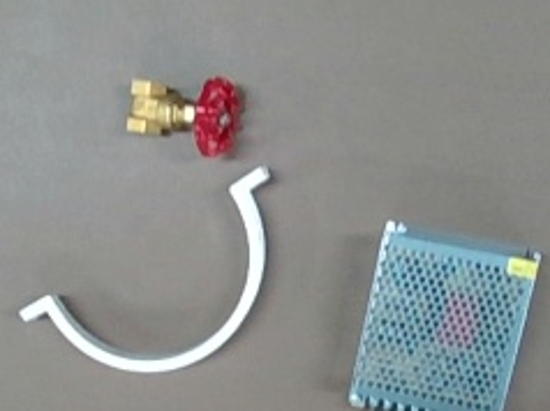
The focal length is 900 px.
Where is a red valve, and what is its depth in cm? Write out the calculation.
Position in the image: (220, 105)
Edge pixels: (218, 77), (218, 155)
Size in pixels = 155 - 77 = 78 px
Real size: about 5.0 cm
Distance = focal length * real size / size in pixels = 900 * 5.0 / 78 = 57.7 cm
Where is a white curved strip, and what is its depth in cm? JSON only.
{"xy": [51, 305], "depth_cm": 62.5}
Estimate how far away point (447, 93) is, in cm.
59.6
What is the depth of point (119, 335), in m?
0.647
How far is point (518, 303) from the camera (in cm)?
57.5
